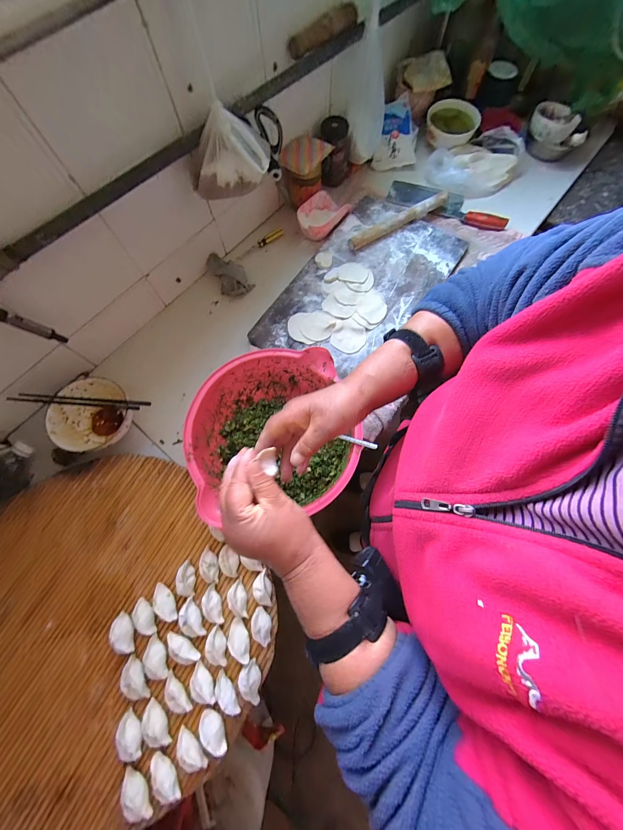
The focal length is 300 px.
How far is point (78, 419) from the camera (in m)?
0.515
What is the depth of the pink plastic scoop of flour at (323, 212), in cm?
71.4
